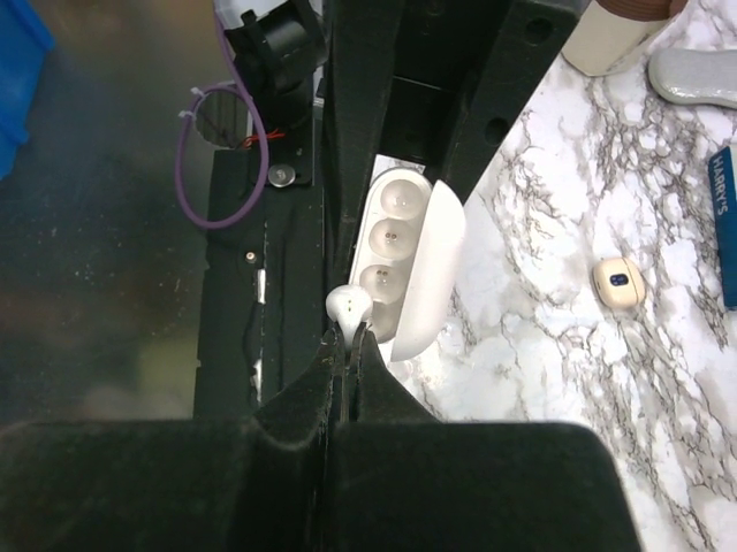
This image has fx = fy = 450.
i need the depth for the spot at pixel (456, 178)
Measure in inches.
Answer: 6.5 inches
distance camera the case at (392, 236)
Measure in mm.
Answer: 163 millimetres
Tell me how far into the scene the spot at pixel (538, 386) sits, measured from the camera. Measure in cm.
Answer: 44.4 centimetres
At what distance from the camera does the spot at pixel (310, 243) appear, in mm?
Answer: 484 millimetres
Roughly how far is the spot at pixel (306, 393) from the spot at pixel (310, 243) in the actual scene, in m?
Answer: 0.402 metres
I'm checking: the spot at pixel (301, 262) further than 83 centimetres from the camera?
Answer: No
